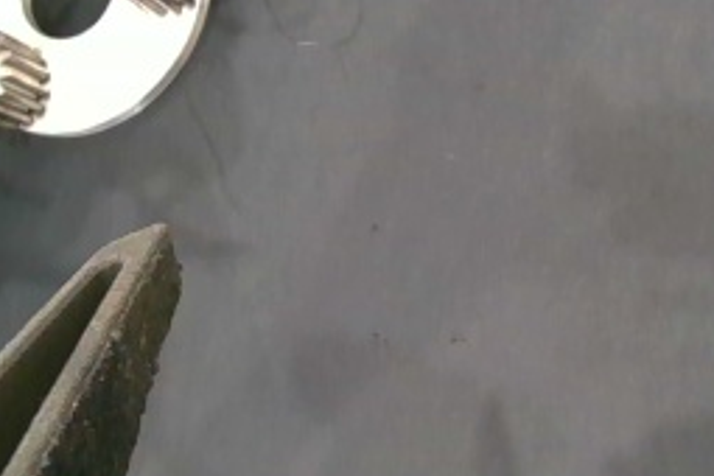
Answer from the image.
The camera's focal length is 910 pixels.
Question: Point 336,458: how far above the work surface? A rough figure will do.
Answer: 0 centimetres

